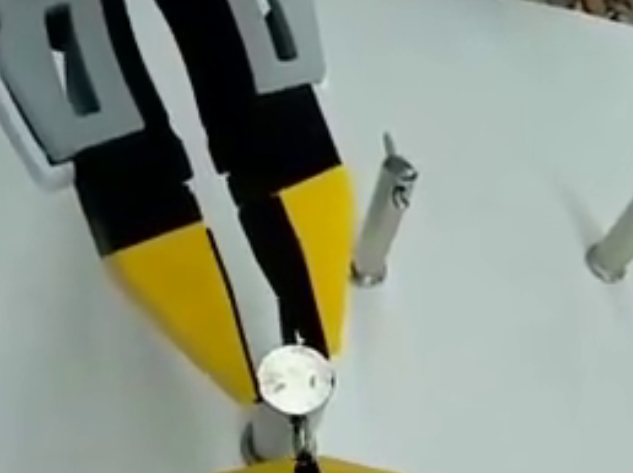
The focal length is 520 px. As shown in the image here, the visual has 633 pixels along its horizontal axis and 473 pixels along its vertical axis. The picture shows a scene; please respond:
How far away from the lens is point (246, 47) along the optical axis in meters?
0.118

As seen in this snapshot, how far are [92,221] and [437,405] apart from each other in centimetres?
14.9

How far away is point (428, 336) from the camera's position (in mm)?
212

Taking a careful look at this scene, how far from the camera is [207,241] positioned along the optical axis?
108 mm

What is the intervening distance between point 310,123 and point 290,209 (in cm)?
2.2

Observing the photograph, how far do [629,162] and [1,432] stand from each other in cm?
40.0

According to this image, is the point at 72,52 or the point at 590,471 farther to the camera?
the point at 590,471

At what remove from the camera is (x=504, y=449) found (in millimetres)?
183

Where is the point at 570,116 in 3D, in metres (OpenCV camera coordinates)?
(0.190, -0.088, 0.348)

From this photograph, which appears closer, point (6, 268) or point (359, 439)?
point (359, 439)

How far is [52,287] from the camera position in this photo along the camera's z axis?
20.1 centimetres

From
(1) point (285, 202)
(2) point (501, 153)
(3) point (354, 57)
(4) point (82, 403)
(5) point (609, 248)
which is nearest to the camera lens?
(1) point (285, 202)

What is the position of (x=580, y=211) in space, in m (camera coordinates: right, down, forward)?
(0.156, -0.014, 0.280)

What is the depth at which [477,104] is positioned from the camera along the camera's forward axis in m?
0.336

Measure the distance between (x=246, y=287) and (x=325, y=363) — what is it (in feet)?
0.314

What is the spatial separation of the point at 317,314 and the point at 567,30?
0.484 m

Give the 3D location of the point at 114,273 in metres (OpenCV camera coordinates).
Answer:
(-0.041, 0.008, 0.101)

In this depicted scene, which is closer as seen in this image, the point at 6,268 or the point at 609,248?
the point at 6,268

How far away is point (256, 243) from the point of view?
13.4 cm

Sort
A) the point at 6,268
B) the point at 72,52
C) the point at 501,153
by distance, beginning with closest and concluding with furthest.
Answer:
the point at 72,52 < the point at 6,268 < the point at 501,153

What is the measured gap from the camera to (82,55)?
0.316 ft

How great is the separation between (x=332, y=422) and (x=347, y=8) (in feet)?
1.118

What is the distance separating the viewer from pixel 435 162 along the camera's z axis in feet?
0.941
